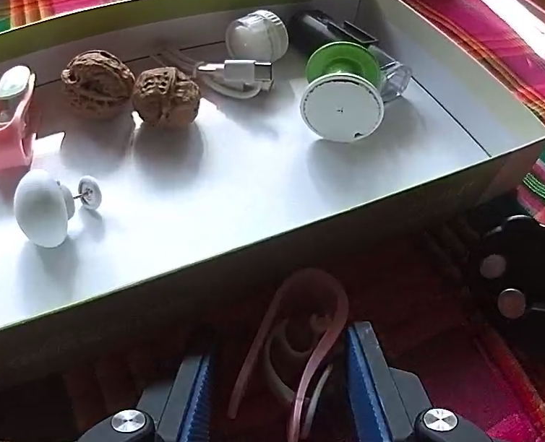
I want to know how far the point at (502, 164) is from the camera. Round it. 15 centimeters
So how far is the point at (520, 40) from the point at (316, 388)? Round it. 33 centimeters
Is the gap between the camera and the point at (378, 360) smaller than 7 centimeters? no
